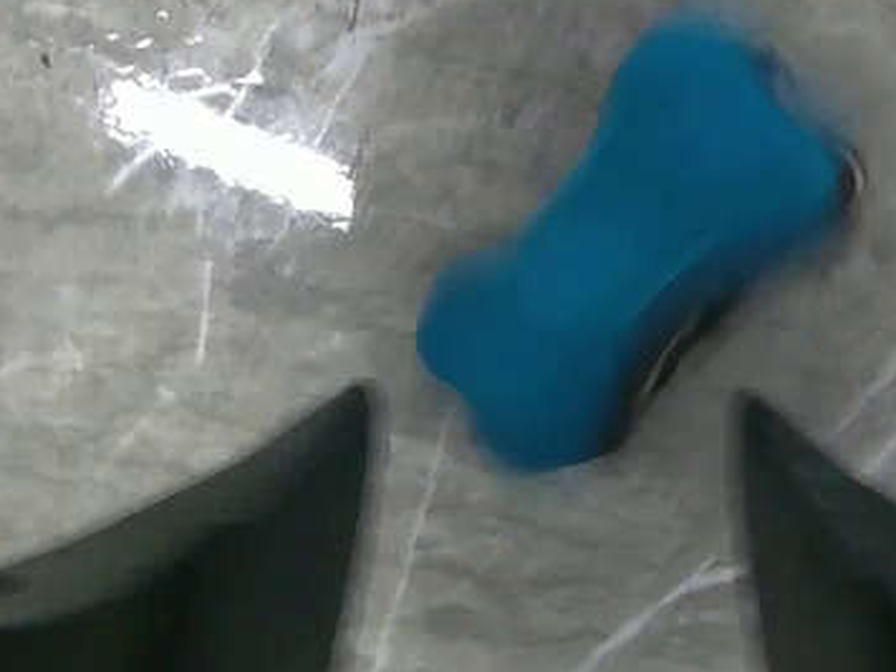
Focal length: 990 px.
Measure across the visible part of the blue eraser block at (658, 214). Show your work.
Physical size ≈ 7.7 cm
Opposite edges: (458, 396), (797, 89)
Apparent size = sqrt((797 - 458)^2 + (396 - 89)^2) = 457 px
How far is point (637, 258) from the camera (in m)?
0.151
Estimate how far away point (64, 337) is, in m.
0.176
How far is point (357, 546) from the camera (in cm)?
13.7
